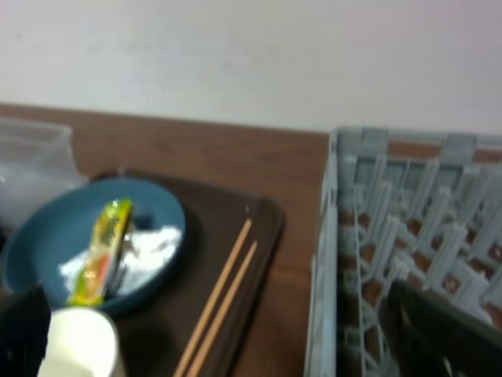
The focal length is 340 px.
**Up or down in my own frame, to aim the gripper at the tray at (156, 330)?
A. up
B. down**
B

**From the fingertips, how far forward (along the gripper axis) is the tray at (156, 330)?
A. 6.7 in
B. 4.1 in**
A

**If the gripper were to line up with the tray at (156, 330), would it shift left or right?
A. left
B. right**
A

